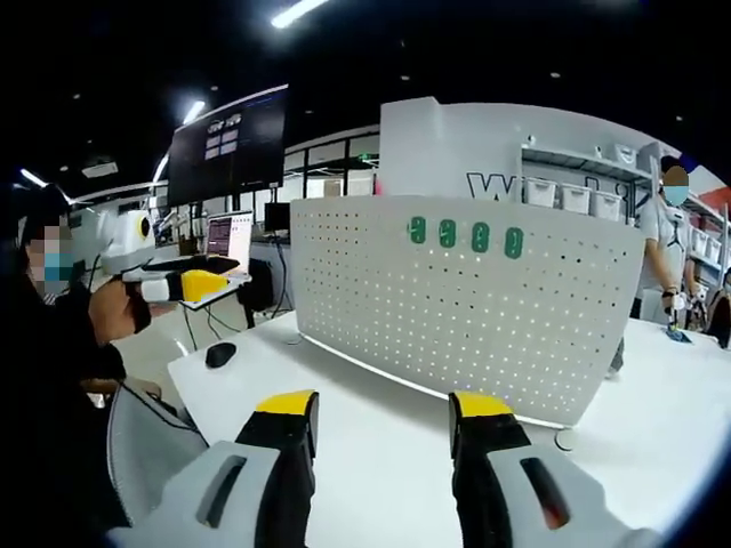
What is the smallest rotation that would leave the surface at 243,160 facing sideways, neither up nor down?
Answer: Roughly 1°
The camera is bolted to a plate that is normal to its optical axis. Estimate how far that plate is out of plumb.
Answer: Roughly 15°
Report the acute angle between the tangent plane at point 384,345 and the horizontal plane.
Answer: Roughly 90°
